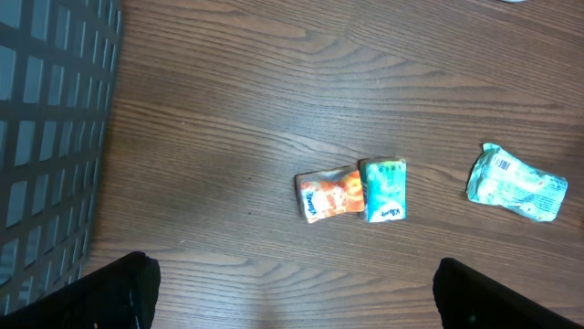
How much distance separates the camera from point (92, 232)?
Options: 1562 mm | 335 mm | 724 mm | 155 mm

335 mm

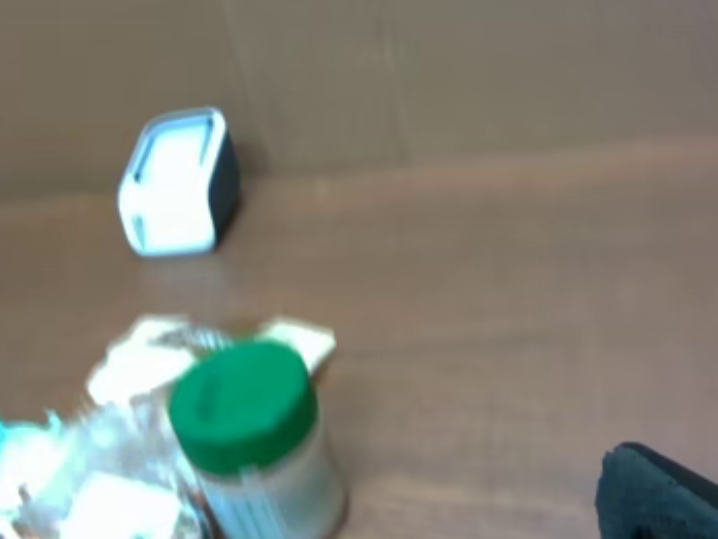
How much distance separates the camera from point (188, 164)?
Options: 270 mm | 124 mm | 590 mm | 1291 mm

590 mm

